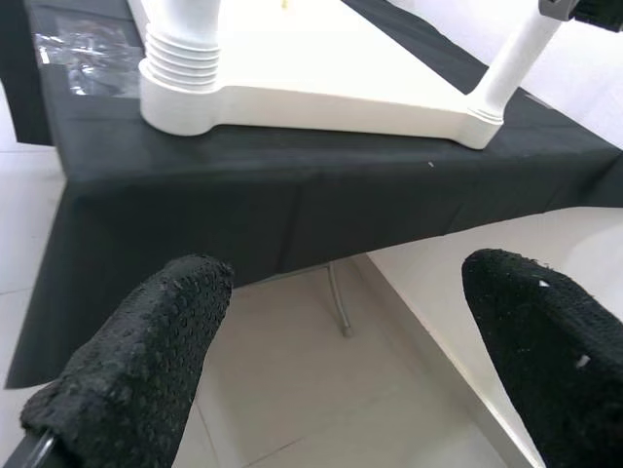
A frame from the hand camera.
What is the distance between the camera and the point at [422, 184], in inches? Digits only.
15.9
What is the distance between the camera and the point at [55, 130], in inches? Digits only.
9.9
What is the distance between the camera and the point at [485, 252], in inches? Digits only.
3.8
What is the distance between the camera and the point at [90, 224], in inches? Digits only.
9.0
